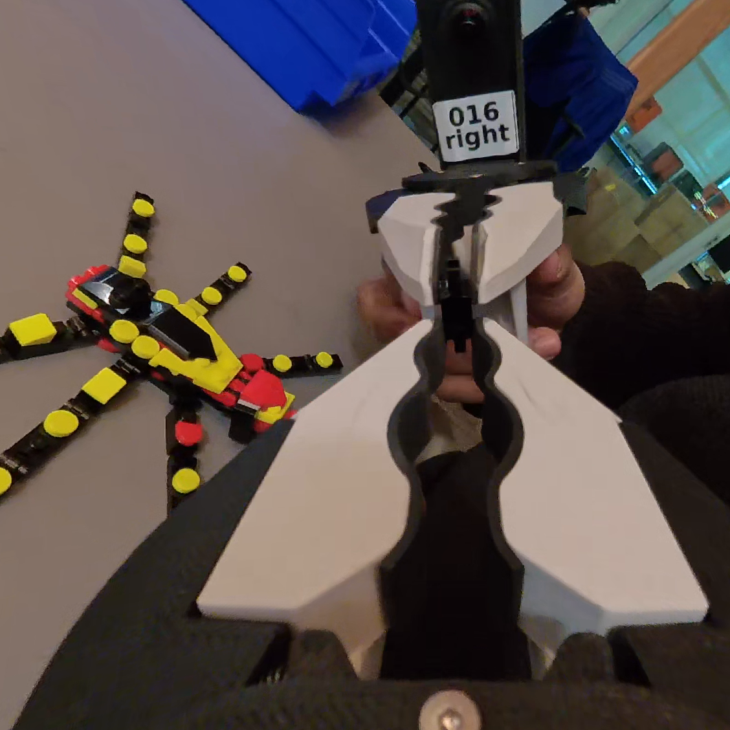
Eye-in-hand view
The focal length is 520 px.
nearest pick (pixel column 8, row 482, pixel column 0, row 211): pixel column 8, row 482
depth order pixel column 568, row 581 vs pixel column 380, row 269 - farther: pixel column 380, row 269
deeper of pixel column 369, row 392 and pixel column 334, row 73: pixel column 334, row 73
